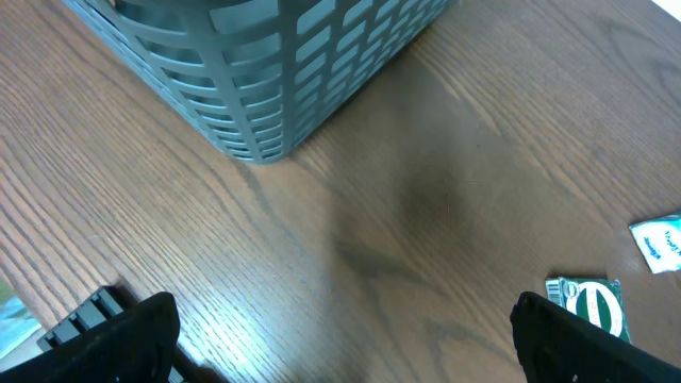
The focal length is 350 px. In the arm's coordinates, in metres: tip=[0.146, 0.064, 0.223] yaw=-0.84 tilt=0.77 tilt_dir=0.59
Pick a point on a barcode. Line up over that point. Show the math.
Barcode: at (551, 283)
Where the gripper would land: (307, 305)
Error right in the image ≈ 0.238 m
Error up in the image ≈ 0.022 m
Image right, in the arm's axes = (cos(yaw), sin(yaw)) = (cos(-0.84), sin(-0.84)) = (0.667, -0.745)
Image up, in the arm's axes = (-sin(yaw), cos(yaw)) = (0.745, 0.667)
Move = error right × image right + error up × image up = 0.238 × (0.667, -0.745) + 0.022 × (0.745, 0.667) = (0.175, -0.163) m
Target = tip + move = (0.146, 0.064) + (0.175, -0.163) = (0.321, -0.099) m
Length of the move = √(0.175² + (-0.163)²) = 0.239 m
Lined up before moving (within 0.02 m)? 0.239 ≥ 0.02, so no
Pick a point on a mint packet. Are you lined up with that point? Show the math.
Mint packet: at (655, 233)
Where the gripper would land: (307, 305)
Error right in the image ≈ 0.357 m
Error up in the image ≈ 0.073 m
Image right, in the arm's axes = (cos(yaw), sin(yaw)) = (cos(-0.84), sin(-0.84)) = (0.667, -0.745)
Image up, in the arm's axes = (-sin(yaw), cos(yaw)) = (0.745, 0.667)
Move = error right × image right + error up × image up = 0.357 × (0.667, -0.745) + 0.073 × (0.745, 0.667) = (0.293, -0.217) m
Target = tip + move = (0.146, 0.064) + (0.293, -0.217) = (0.439, -0.153) m
Length of the move = √(0.293² + (-0.217)²) = 0.365 m
Lined up (within 0.02 m)? 0.365 ≥ 0.02, so no
